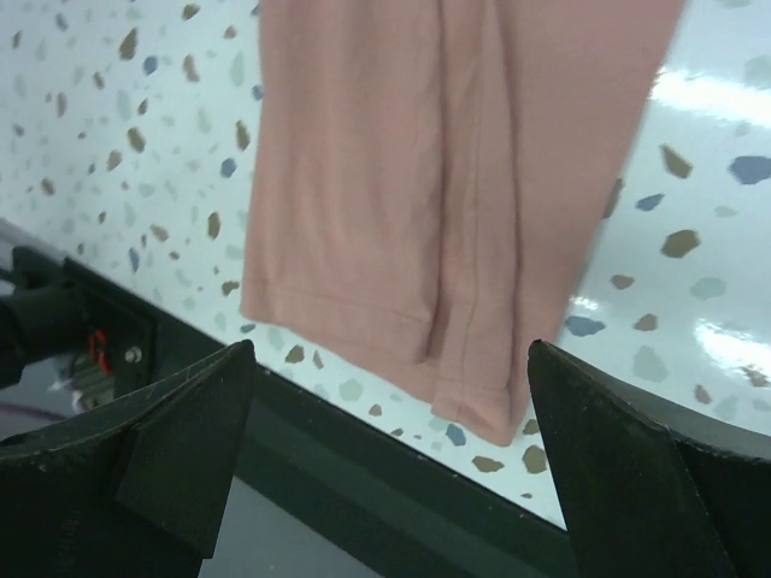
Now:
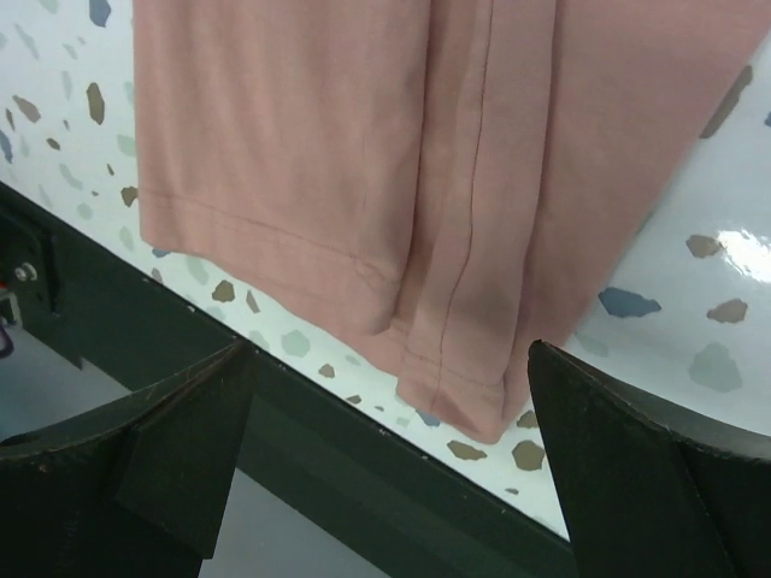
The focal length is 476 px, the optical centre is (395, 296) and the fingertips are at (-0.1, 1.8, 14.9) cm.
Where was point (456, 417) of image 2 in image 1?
[476, 420]
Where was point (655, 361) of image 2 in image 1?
[609, 365]
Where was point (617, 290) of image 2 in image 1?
[575, 317]
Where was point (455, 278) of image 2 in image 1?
[469, 318]
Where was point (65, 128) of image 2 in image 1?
[186, 243]
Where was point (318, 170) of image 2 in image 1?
[373, 256]
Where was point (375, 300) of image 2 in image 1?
[413, 337]
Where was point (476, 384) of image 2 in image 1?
[488, 391]
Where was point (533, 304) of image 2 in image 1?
[521, 332]
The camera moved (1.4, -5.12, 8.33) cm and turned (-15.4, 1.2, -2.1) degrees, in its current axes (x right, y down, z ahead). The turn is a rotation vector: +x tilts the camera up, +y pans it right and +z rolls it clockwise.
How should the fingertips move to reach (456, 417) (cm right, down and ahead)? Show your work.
In image 1: (476, 420)
Lens distortion: small
With the camera's turn undone = (476, 420) rotated by (15.4, -1.2, 2.1) degrees = (461, 292)
Disparity in y = 292 - 417 = -125 px
Pixels from centre = 292 - 296 = -4 px
Depth = (focal length × move down - pixels from centre × move ahead) / disparity = (476 × (-5.12) - (-4) × 8.33) / (-125) = (-2437.12 - (-33.32)) / (-125) = -2403.8 / (-125) = 19.2 cm
Right of the camera = (x - centre x) × depth / focal length = (456 - 395) × 19.2 / 476 = 2.5 cm
Down from the camera = (y - centre y) × depth / focal length = (417 - 296) × 19.2 / 476 = 4.9 cm
From the fingertips = (right, down, depth) - fingertips = (2.5, 4.9, 19.2) - (-0.1, 1.8, 14.9) = (2.6, 3.1, 4.3) cm
Between the fingers? no
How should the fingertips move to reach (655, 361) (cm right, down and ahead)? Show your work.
In image 1: (609, 365)
Lens distortion: small
With the camera's turn undone = (609, 365) rotated by (15.4, -1.2, 2.1) degrees = (596, 244)
Disparity in y = 244 - 361 = -117 px
Pixels from centre = 244 - 296 = -52 px
Depth = (focal length × move down - pixels from centre × move ahead) / disparity = (476 × (-5.12) - (-52) × 8.33) / (-117) = (-2437.12 - (-433.16)) / (-117) = -2003.96 / (-117) = 17.1 cm
Right of the camera = (x - centre x) × depth / focal length = (655 - 395) × 17.1 / 476 = 9.3 cm
Down from the camera = (y - centre y) × depth / focal length = (361 - 296) × 17.1 / 476 = 2.3 cm
From the fingertips = (right, down, depth) - fingertips = (9.3, 2.3, 17.1) - (-0.1, 1.8, 14.9) = (9.4, 0.5, 2.2) cm
Between the fingers? no
